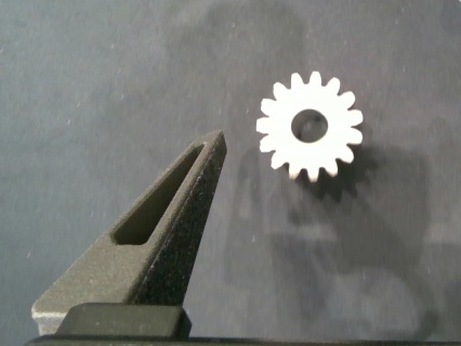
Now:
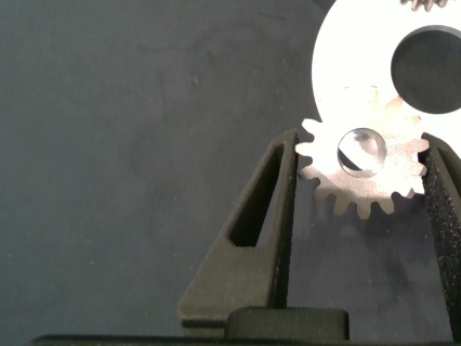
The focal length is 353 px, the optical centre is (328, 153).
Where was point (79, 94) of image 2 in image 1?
out of view
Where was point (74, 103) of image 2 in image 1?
out of view
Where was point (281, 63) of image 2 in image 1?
out of view
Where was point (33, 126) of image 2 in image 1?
out of view
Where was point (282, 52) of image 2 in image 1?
out of view
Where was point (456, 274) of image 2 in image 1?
on the gripper
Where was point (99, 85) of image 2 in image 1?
out of view
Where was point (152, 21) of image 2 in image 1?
out of view
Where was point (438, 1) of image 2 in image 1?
out of view
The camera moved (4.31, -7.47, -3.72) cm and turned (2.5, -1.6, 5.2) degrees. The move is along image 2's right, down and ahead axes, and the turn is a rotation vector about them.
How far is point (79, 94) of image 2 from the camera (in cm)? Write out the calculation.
In image 1: out of view, so can't triangulate
Depth: about 21.8 cm
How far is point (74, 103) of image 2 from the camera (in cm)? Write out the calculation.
In image 1: out of view, so can't triangulate
Depth: about 21.7 cm
